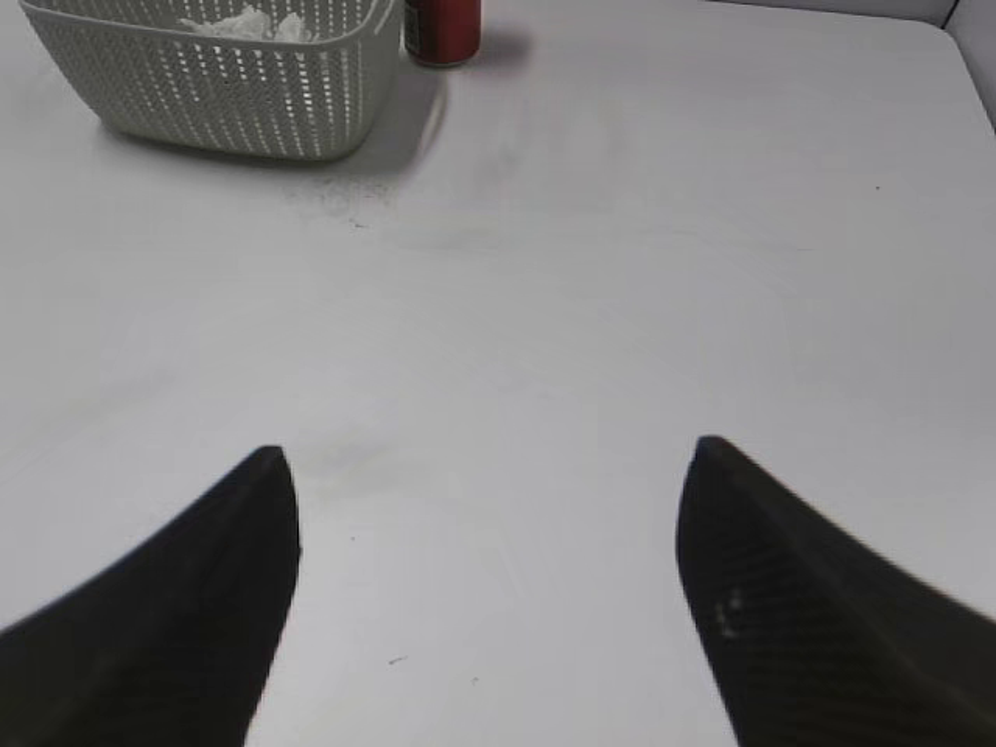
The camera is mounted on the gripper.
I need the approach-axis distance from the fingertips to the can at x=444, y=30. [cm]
~43.2 cm
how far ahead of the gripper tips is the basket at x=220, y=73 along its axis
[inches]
~13.1 in
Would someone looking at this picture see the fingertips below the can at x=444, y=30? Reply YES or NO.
YES
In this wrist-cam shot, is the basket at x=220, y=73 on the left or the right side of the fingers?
left
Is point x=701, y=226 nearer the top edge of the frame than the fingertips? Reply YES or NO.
YES
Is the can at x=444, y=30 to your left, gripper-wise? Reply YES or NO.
YES
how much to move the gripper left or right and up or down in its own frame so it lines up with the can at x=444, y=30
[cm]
left 2.3 cm, up 5.3 cm
